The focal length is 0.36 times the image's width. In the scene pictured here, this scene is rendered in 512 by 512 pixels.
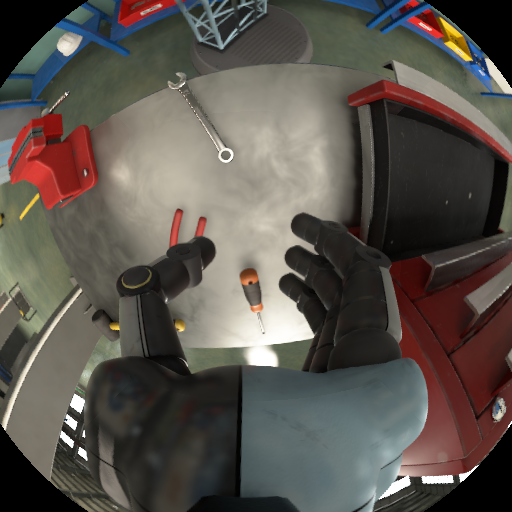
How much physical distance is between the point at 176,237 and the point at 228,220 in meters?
0.092

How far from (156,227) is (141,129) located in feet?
0.561

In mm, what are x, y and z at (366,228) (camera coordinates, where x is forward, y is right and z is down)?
(232, 160, -40)

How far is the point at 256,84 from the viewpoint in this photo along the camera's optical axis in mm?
177

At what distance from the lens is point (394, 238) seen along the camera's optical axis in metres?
0.262

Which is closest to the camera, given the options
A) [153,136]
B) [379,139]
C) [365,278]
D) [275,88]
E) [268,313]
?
[365,278]

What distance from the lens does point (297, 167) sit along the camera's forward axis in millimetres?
243

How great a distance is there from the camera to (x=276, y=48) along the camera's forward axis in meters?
0.429

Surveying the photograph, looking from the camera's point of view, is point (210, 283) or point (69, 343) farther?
point (69, 343)

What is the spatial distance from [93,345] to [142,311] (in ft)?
7.568

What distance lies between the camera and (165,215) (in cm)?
27.7

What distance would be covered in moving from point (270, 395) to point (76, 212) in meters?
0.473

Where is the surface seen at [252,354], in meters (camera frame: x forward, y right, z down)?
(2.042, -0.043, 1.208)

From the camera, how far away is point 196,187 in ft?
0.840

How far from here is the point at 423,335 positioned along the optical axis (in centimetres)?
10.1

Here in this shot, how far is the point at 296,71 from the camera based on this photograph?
0.535 feet

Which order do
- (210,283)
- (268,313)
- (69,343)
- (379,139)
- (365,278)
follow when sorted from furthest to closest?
1. (69,343)
2. (268,313)
3. (210,283)
4. (379,139)
5. (365,278)

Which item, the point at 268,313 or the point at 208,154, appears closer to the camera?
the point at 208,154

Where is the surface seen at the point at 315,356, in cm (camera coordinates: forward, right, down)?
(7.7, 2.9, 4.8)

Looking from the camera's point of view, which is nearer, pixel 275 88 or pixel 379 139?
pixel 379 139

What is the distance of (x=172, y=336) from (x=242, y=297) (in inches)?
11.86

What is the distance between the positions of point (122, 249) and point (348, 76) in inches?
20.07

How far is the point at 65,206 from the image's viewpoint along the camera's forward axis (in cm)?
24.6
